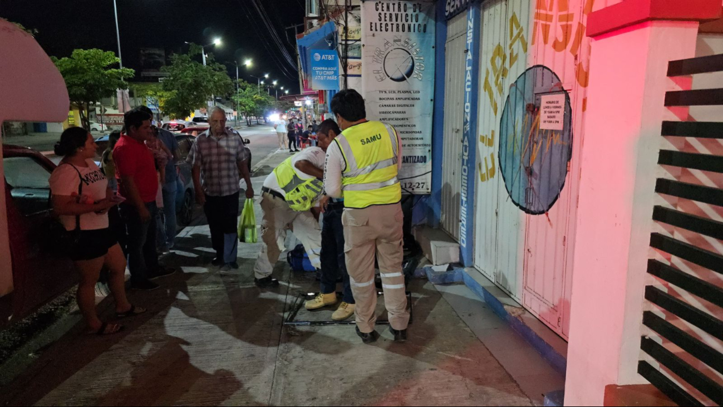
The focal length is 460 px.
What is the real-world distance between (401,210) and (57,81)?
287cm

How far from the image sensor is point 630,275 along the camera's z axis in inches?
79.7

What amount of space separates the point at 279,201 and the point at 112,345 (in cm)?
194

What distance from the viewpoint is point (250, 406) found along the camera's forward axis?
286cm

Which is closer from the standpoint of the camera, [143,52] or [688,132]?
[688,132]

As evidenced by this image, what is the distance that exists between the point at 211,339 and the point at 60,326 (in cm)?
156

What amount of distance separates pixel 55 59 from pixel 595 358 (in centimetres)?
2640

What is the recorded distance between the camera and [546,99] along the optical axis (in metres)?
3.39

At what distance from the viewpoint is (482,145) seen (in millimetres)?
4555

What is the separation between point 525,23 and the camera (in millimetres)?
3701

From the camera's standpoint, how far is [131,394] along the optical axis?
3.01 metres

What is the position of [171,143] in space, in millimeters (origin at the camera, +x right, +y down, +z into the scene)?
(-2797, -886, 6809)

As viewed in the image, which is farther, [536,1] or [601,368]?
[536,1]

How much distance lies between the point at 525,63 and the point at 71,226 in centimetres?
386

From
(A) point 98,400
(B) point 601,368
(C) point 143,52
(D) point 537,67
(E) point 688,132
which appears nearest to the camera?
(E) point 688,132

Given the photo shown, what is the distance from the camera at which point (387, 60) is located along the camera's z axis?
5336 mm

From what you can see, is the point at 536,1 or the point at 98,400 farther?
the point at 536,1

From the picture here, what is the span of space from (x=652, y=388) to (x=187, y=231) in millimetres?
6803

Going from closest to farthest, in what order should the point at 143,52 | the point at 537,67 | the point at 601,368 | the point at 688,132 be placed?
the point at 688,132 < the point at 601,368 < the point at 537,67 < the point at 143,52

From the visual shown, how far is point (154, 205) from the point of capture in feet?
16.7

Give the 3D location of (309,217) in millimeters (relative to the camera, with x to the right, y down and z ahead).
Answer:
(-547, 153, 4879)

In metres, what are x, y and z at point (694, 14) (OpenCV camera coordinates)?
(1.33, -0.75, 1.84)

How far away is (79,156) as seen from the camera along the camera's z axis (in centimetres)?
371
